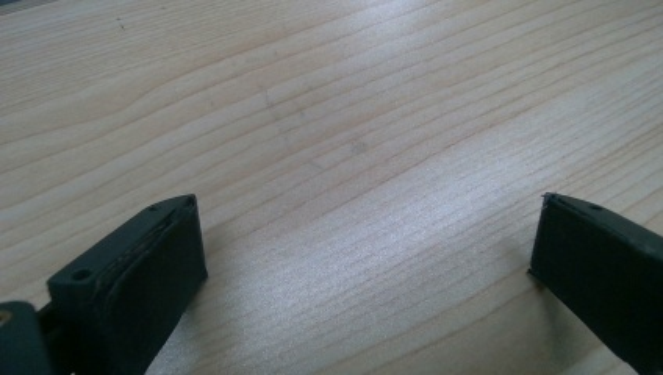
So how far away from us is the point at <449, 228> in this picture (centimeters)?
Roughly 10.3 centimeters.
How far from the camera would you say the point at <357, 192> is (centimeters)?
10.8 centimeters or so.
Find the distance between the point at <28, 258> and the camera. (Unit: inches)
It's about 3.9 inches away.
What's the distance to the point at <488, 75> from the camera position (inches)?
Looks like 5.1 inches.
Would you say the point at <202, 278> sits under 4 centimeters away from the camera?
no
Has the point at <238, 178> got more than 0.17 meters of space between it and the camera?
no
